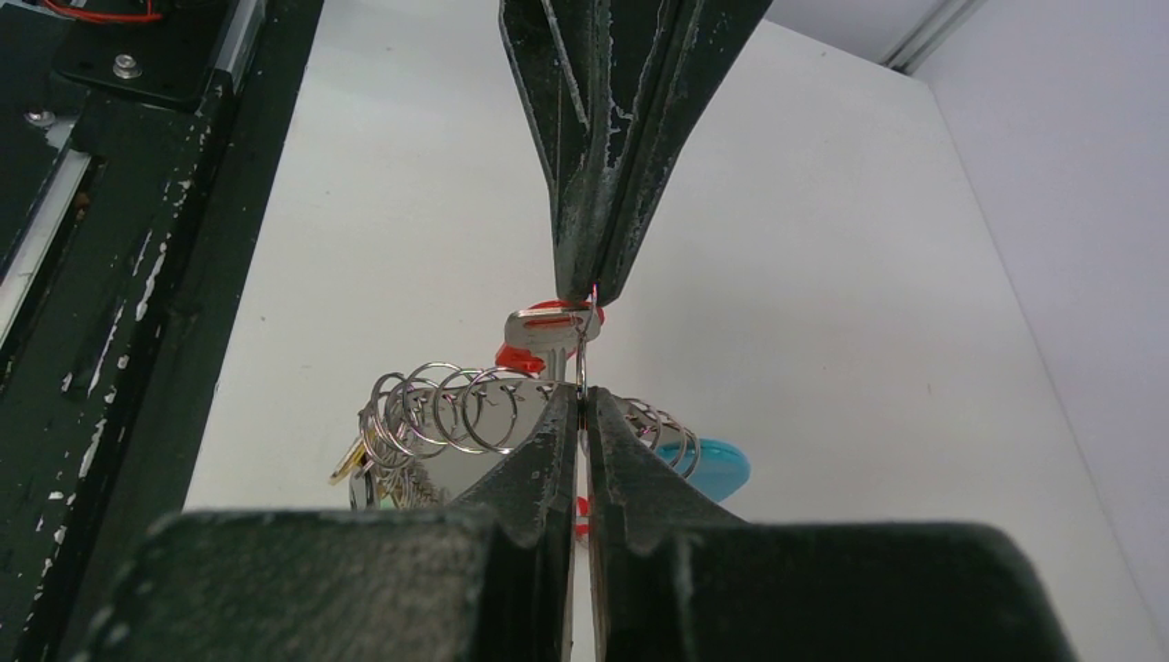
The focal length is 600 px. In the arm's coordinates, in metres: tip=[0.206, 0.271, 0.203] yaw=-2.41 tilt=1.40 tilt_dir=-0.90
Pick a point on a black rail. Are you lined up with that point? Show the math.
Black rail: pixel (83, 207)
Where the gripper would land if it went straight down: (456, 531)
Error right in the image: about -0.214 m
Error up in the image: about 0.151 m
Image right, in the arm's axes = (cos(yaw), sin(yaw)) = (cos(-2.41), sin(-2.41)) = (-0.744, -0.668)
Image up, in the arm's axes = (-sin(yaw), cos(yaw)) = (0.668, -0.744)
Move = error right * image right + error up * image up = -0.214 * (-0.744, -0.668) + 0.151 * (0.668, -0.744) = (0.260, 0.031) m
Target = tip + move = (0.206, 0.271) + (0.260, 0.031) = (0.466, 0.302) m
Length of the move = sqrt(0.260^2 + 0.031^2) = 0.262 m
Lined up (within 0.02 m)? 0.262 >= 0.02, so no
